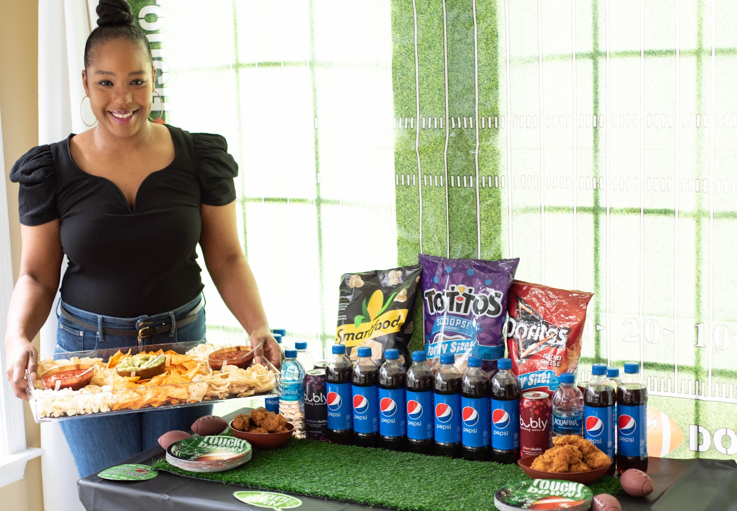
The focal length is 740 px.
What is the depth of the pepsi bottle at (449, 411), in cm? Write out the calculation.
Edge pixels: (448, 353), (447, 456)
Real size: about 22.8 cm
Size in pixels = sqrt((448 - 447)^2 + (456 - 353)^2) = 103 px
Depth = focal length * real size / size in pixels = 740 * 22.8 / 103 = 163.8 cm
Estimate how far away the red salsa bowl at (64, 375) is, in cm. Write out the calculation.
Edge pixels: (41, 376), (93, 376)
Real size: about 11.4 cm
Size in pixels = 93 - 41 = 52 px
Depth = focal length * real size / size in pixels = 740 * 11.4 / 52 = 162.2 cm
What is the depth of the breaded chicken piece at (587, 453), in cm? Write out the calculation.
Edge pixels: (557, 435), (605, 465)
Real size: about 11.1 cm
Size in pixels = sqrt((605 - 557)^2 + (465 - 435)^2) = 57 px
Depth = focal length * real size / size in pixels = 740 * 11.1 / 57 = 144.1 cm
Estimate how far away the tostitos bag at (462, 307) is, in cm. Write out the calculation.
Edge pixels: (462, 259), (462, 374)
Real size: about 30.1 cm
Size in pixels = 374 - 259 = 115 px
Depth = focal length * real size / size in pixels = 740 * 30.1 / 115 = 193.7 cm
